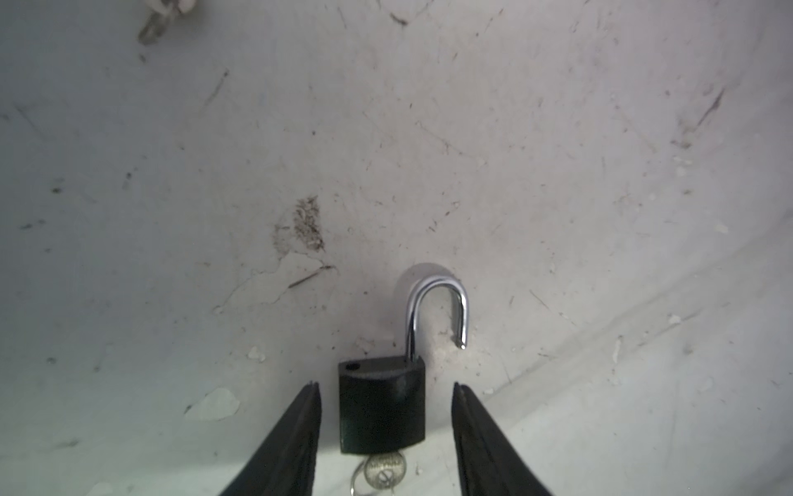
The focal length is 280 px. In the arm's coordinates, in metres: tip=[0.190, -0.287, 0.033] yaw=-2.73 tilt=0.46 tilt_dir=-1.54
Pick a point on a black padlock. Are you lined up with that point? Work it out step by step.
Black padlock: at (382, 408)
Going straight down, the gripper lands at: (385, 400)
Error right in the picture ≈ -0.001 m
Error up in the picture ≈ -0.003 m
Picture right, in the arm's axes = (cos(yaw), sin(yaw)) = (cos(-2.73), sin(-2.73)) = (-0.916, -0.400)
Picture up, in the arm's axes = (-sin(yaw), cos(yaw)) = (0.400, -0.916)
Move = error right × picture right + error up × picture up = -0.001 × (-0.916, -0.400) + (-0.003) × (0.400, -0.916) = (0.000, 0.003) m
Target = tip + move = (0.190, -0.287) + (0.000, 0.003) = (0.190, -0.284) m
Distance to move = √(0.000² + 0.003²) = 0.003 m
Lined up (within 0.02 m)? 0.003 < 0.02, so yes
